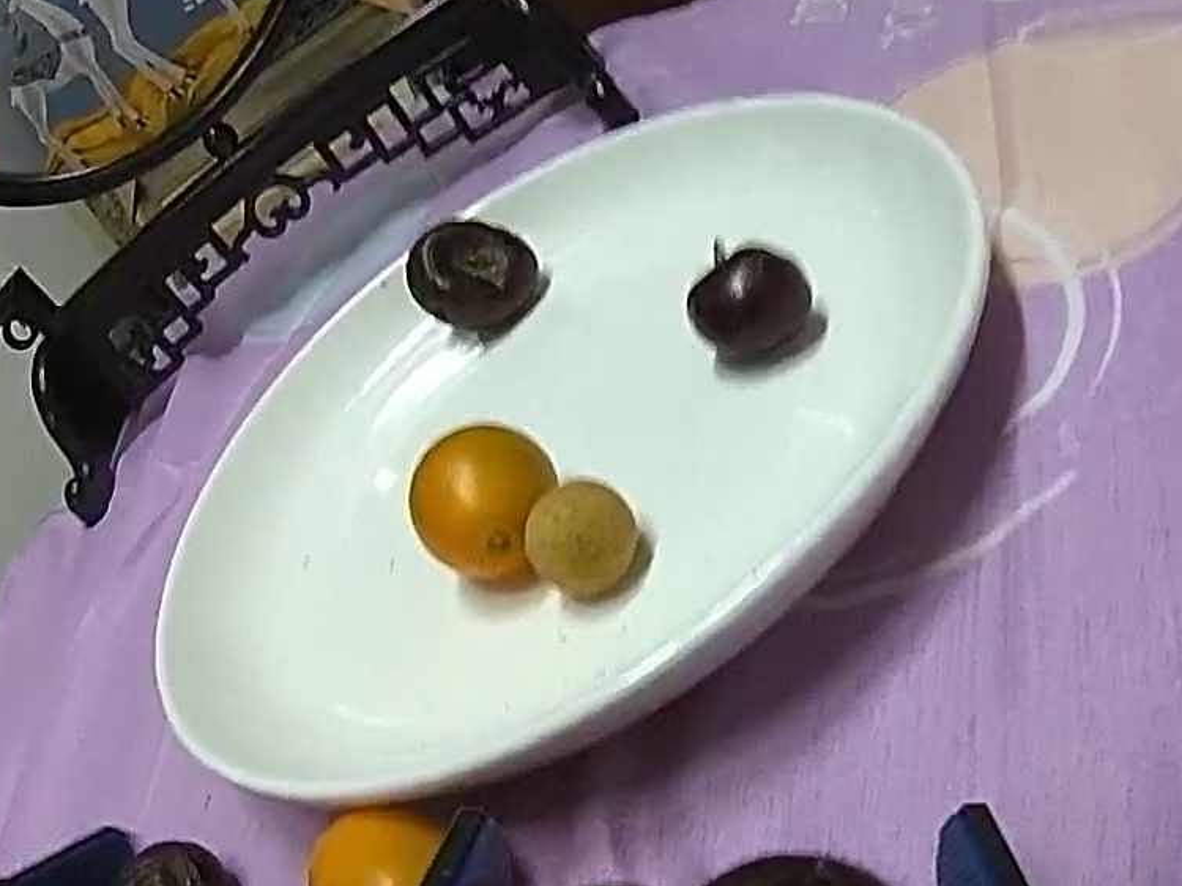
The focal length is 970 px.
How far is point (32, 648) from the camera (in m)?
0.411
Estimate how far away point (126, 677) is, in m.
0.318
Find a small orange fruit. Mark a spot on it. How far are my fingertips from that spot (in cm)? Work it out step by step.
Where the fingertips would meet: at (738, 850), depth ≈ 12.9 cm
Small orange fruit: at (475, 489), depth ≈ 21.5 cm
Ahead = object depth − fingertip depth = 21.5 − 12.9 = 8.6 cm
Right of the fingertips ≈ -5.9 cm
Down from the fingertips ≈ -5.8 cm
Straight-line distance = √(ahead² + right² + down²) = √(8.6² + (-5.9)² + (-5.8)²) = 11.9 cm
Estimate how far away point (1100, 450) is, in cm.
18.5
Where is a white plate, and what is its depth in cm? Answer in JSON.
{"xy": [327, 667], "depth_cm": 25.1}
